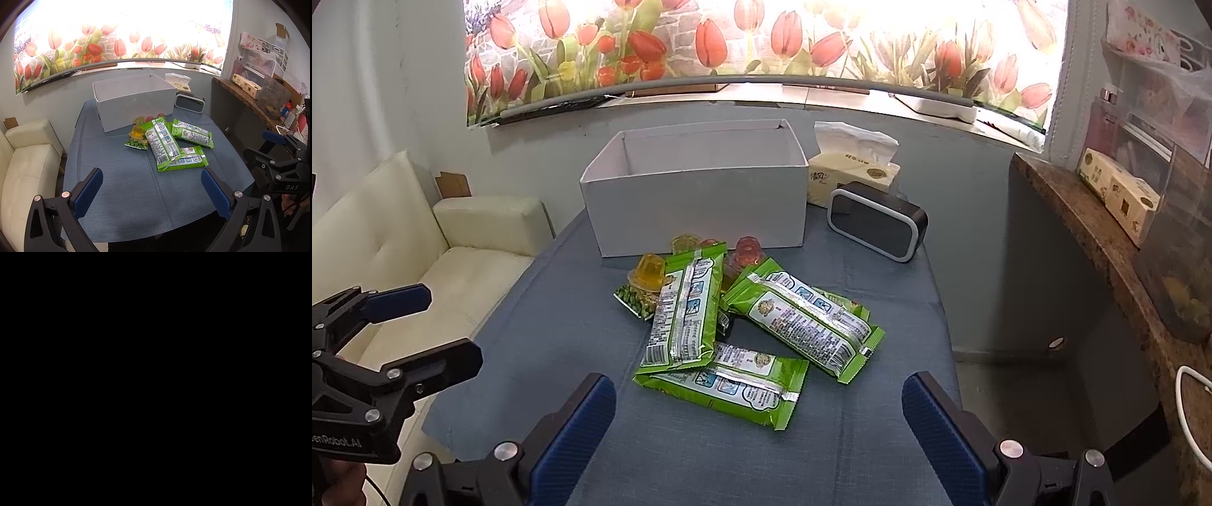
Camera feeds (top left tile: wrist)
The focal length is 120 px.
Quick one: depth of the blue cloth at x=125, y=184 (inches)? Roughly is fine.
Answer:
Relative to the camera, the blue cloth at x=125, y=184 sits at a depth of 10 inches.
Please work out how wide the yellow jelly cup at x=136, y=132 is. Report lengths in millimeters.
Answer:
The yellow jelly cup at x=136, y=132 has a width of 40 millimeters.
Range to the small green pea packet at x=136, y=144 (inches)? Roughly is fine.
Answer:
Along the camera's viewing axis, the small green pea packet at x=136, y=144 is 13 inches out.
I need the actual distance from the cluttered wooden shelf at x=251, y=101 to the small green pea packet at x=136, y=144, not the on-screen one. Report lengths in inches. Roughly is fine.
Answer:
The cluttered wooden shelf at x=251, y=101 and the small green pea packet at x=136, y=144 sit about 27 inches from each other.
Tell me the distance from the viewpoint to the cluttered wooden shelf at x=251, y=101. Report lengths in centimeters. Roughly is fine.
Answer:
Relative to the camera, the cluttered wooden shelf at x=251, y=101 sits at a depth of 50 centimeters.
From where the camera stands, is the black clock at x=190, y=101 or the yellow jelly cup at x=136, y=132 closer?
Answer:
Between the black clock at x=190, y=101 and the yellow jelly cup at x=136, y=132, the lens is nearest to the yellow jelly cup.
